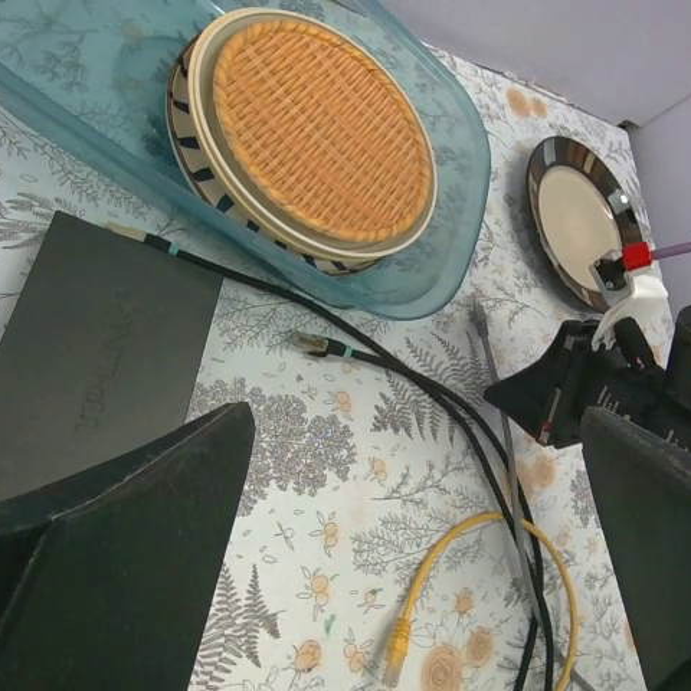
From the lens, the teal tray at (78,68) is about 14.4 in away.
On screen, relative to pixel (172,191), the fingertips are lower.
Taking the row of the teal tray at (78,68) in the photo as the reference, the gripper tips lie below it.
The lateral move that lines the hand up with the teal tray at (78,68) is 8.9 in to the left.
